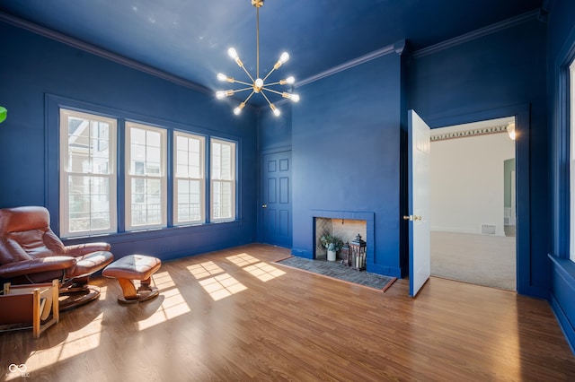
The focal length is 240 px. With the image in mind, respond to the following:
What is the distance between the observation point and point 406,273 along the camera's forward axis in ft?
11.8

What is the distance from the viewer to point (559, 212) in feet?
7.70

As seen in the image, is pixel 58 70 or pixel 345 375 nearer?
pixel 345 375

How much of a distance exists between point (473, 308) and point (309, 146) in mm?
3265

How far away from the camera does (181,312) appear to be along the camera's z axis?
2504 mm

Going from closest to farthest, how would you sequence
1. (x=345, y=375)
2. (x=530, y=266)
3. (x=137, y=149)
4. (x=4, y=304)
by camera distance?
(x=345, y=375)
(x=4, y=304)
(x=530, y=266)
(x=137, y=149)

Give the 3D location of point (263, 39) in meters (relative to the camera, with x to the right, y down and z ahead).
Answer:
(-0.33, -2.10, 3.40)

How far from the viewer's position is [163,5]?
109 inches

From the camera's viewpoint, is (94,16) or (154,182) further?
(154,182)

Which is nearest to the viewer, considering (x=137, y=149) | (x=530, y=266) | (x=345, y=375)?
(x=345, y=375)

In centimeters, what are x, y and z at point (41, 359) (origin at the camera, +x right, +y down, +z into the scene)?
(-180, 123, 179)

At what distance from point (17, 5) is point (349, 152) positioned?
4.54 meters

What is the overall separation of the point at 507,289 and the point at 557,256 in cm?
86

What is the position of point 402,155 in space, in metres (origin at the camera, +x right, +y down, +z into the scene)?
(1.69, -0.52, 3.58)

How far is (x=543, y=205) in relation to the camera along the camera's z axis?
280 cm

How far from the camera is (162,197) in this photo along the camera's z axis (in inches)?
175

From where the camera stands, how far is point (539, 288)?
2797 millimetres

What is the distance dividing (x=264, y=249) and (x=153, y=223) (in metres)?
2.19

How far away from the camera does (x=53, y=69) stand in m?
3.29

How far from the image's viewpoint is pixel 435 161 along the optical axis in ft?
26.9

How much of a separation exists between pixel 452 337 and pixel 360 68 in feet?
12.1

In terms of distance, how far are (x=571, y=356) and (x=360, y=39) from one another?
386 centimetres

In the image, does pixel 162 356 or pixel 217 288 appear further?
pixel 217 288
